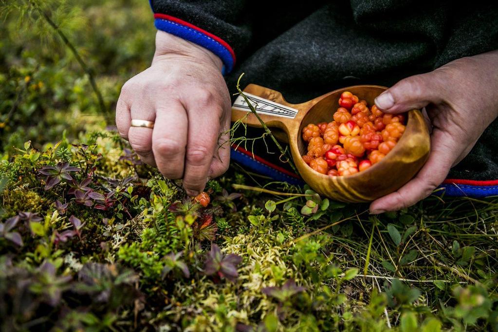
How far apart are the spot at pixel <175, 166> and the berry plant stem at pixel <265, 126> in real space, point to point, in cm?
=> 9.0 centimeters
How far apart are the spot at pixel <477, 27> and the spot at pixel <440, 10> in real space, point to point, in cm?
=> 3.6 centimeters
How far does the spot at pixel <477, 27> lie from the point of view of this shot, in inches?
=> 15.6 inches
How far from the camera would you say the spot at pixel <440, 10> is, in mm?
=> 405 millimeters
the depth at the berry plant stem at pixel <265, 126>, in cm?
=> 39.0 centimeters
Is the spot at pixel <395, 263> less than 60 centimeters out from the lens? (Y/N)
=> Y
